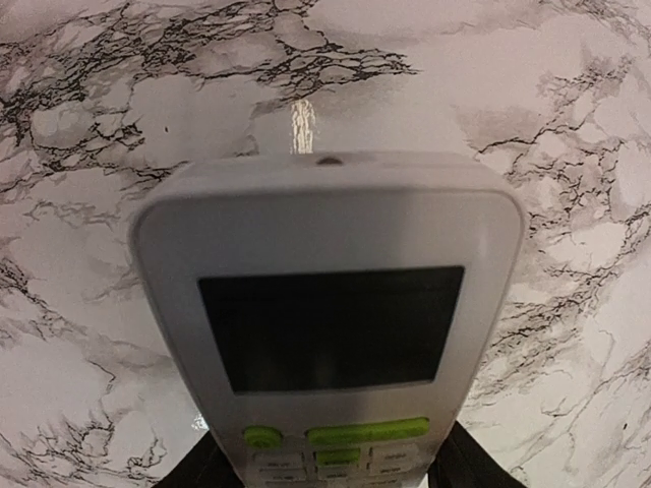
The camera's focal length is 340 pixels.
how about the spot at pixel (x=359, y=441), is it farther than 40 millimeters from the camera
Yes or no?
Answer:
Yes
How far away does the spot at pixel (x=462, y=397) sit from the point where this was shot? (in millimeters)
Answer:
61 millimeters
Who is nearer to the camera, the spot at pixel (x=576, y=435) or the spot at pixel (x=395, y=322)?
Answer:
The spot at pixel (x=395, y=322)
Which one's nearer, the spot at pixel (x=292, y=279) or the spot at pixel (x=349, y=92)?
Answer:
The spot at pixel (x=292, y=279)
